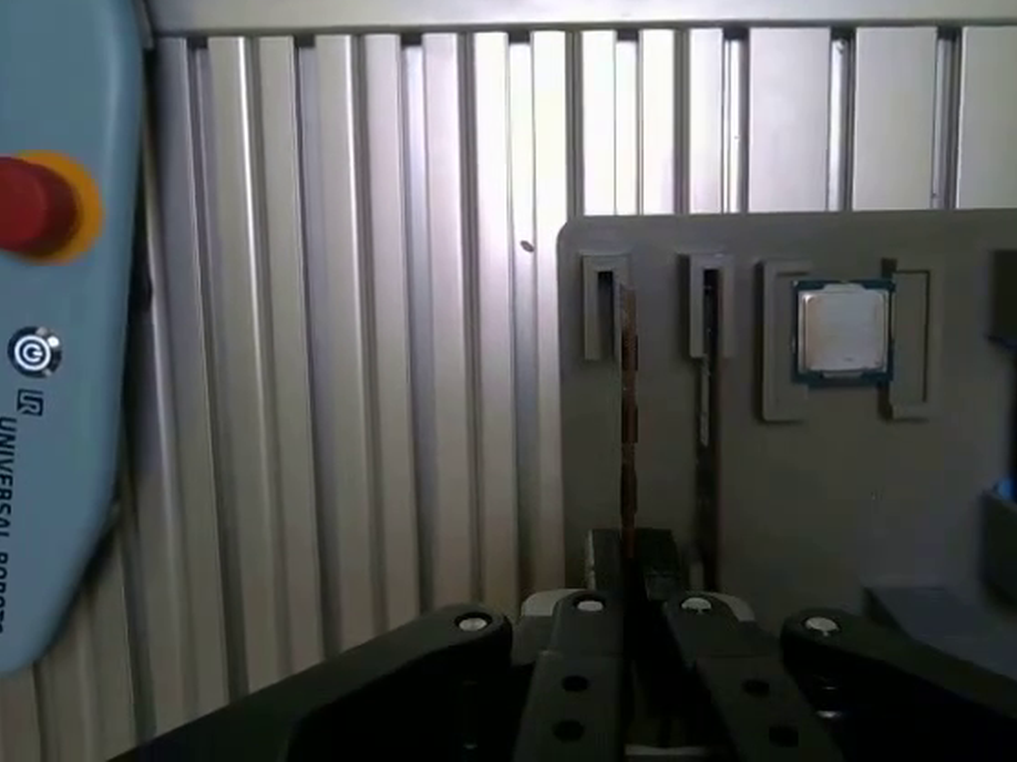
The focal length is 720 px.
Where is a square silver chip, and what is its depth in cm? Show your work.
Pixel: (842, 316)
Endpoints: (843, 281), (843, 380)
Apparent size = 380 − 281 = 99 px
Actual size ≈ 3.5 cm
Distance from the camera = focal length × actual size / apparent size = 720 × 3.5 / 99 = 25.5 cm
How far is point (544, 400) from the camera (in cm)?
27.6
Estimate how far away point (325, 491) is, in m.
0.28
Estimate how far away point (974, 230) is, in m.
0.26
